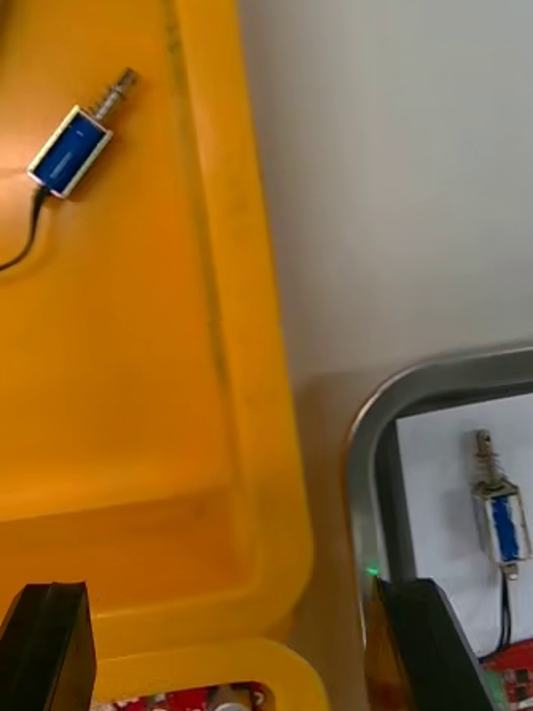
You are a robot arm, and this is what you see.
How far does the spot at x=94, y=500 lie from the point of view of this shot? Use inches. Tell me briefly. The camera is separated from the spot at x=94, y=500 by 10.0 inches.
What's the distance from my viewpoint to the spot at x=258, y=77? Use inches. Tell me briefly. Measured from the camera, the spot at x=258, y=77 is 9.0 inches away.
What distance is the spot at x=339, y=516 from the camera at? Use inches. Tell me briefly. In this image, the depth of the spot at x=339, y=516 is roughly 10.4 inches.
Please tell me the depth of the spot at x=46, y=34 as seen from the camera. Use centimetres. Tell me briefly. Looking through the camera, the spot at x=46, y=34 is about 21.6 centimetres away.
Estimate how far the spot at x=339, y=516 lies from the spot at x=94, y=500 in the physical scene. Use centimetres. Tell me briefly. The real-world distance between the spot at x=94, y=500 and the spot at x=339, y=516 is approximately 10.0 centimetres.
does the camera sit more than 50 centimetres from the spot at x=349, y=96 No.
